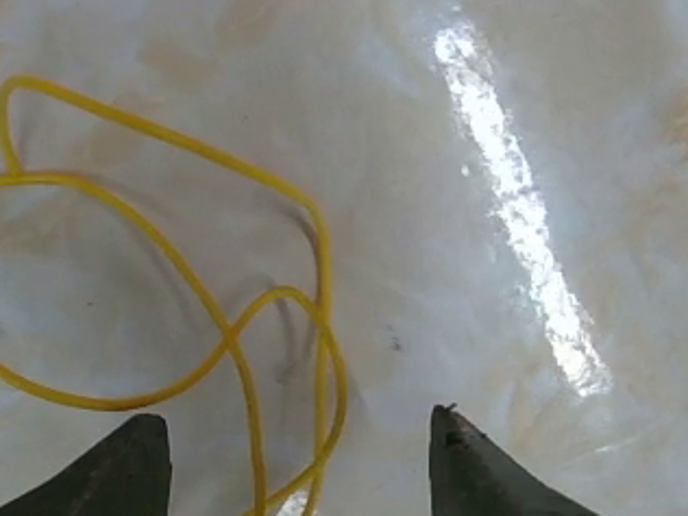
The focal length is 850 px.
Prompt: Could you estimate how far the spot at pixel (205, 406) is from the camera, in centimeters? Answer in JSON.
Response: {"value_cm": 16.5}

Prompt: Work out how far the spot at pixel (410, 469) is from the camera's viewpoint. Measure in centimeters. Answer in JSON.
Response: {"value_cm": 17.5}

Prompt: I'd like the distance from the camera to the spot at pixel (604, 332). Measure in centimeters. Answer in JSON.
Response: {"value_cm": 18.0}

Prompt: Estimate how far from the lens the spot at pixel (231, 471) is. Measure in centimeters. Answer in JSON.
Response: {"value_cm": 16.7}

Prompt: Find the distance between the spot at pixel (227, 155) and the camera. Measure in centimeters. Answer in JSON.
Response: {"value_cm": 16.0}

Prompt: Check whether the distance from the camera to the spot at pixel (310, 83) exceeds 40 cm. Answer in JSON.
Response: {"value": false}

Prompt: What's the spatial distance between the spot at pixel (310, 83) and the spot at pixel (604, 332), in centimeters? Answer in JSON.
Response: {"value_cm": 7.9}

